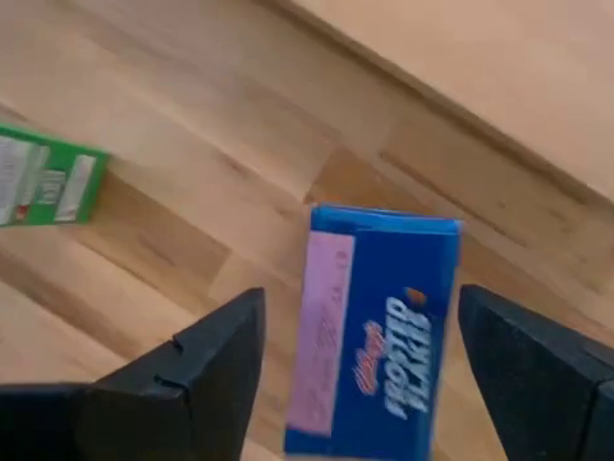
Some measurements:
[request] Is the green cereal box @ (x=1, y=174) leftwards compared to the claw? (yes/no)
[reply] Yes.
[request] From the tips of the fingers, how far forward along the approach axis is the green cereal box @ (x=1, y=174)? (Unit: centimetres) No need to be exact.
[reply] 6 centimeters.
